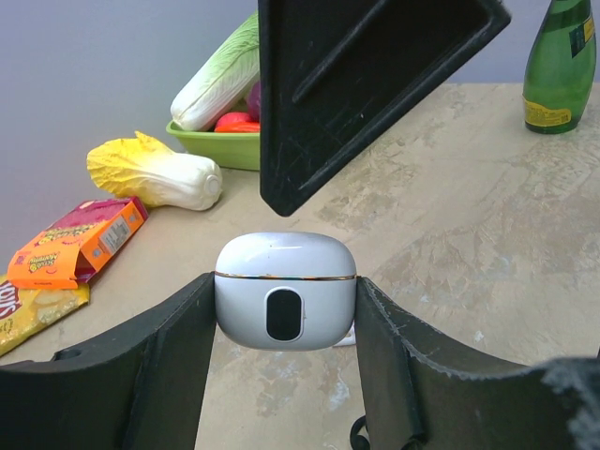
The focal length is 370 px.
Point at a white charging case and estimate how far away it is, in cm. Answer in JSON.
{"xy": [285, 292], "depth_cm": 12.8}
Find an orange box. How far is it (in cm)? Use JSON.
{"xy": [75, 246], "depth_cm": 45.6}
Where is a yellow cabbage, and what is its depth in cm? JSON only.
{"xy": [154, 174], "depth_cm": 51.7}
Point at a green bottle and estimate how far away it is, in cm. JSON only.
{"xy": [560, 61], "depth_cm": 39.6}
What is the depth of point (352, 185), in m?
0.485
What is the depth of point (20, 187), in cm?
54.7
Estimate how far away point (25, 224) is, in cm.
56.3
